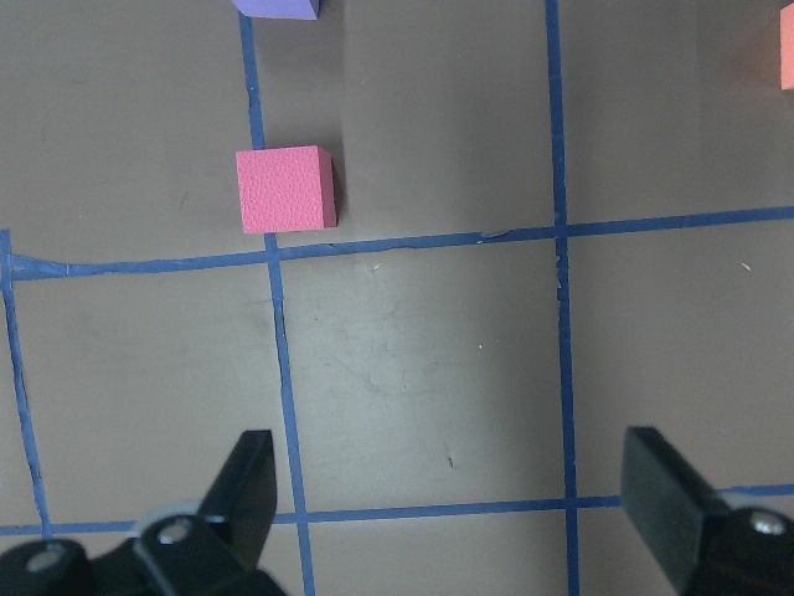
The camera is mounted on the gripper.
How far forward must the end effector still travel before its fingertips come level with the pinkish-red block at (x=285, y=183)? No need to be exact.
278 millimeters.
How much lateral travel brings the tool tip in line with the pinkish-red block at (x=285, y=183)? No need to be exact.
106 millimeters left.
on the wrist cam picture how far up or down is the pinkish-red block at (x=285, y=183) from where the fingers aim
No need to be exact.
65 millimeters up.
